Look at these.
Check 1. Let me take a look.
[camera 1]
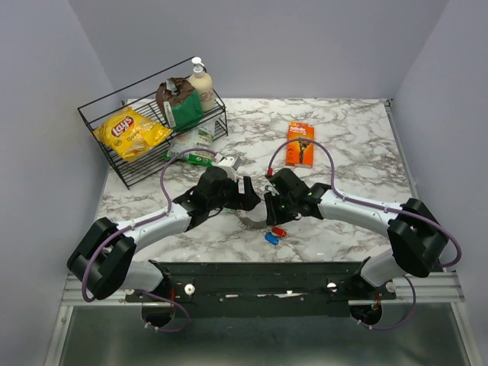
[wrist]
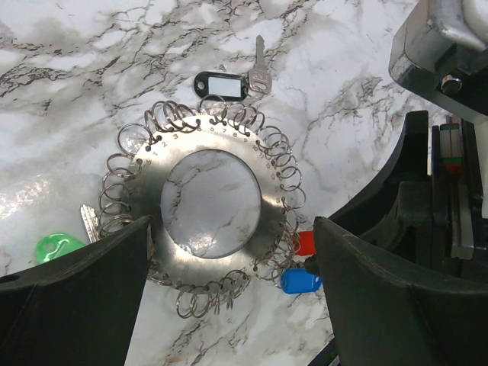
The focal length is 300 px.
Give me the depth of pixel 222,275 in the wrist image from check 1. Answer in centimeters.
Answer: 23.8 cm.
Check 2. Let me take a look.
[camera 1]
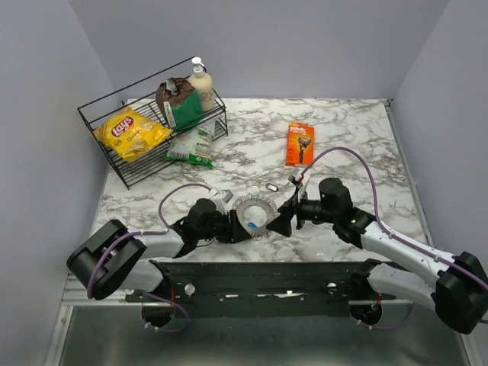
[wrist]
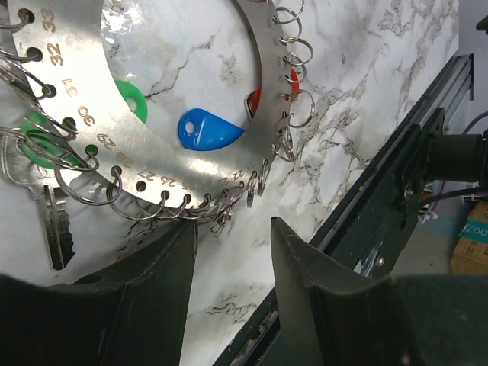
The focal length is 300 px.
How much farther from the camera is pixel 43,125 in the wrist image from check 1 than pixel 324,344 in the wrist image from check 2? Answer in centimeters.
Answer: 13.2 cm.
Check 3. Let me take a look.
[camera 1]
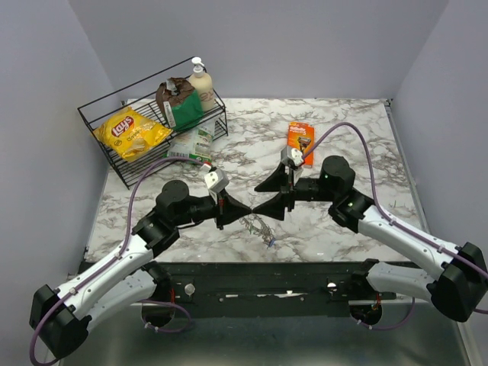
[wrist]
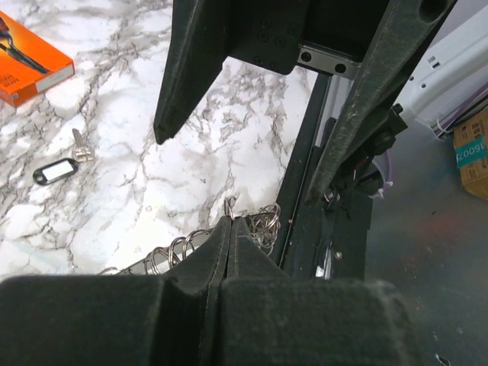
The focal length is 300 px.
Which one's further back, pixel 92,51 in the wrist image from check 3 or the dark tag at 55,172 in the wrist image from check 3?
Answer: Pixel 92,51 in the wrist image from check 3.
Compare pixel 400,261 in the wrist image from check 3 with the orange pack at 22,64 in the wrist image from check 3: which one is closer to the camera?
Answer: The orange pack at 22,64 in the wrist image from check 3.
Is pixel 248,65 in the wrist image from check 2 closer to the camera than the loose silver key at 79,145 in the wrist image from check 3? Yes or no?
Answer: Yes.
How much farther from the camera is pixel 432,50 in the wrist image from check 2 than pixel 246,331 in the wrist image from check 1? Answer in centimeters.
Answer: 16.8 cm.
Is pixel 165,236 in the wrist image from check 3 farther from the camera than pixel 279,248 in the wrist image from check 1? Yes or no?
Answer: Yes.
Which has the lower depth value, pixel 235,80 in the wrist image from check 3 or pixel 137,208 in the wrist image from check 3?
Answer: Pixel 137,208 in the wrist image from check 3.
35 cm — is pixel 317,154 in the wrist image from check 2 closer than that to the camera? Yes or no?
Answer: Yes.
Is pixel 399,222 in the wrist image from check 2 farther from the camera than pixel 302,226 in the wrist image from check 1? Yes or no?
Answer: Yes.
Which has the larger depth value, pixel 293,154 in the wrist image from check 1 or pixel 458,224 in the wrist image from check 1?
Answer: Pixel 293,154 in the wrist image from check 1.
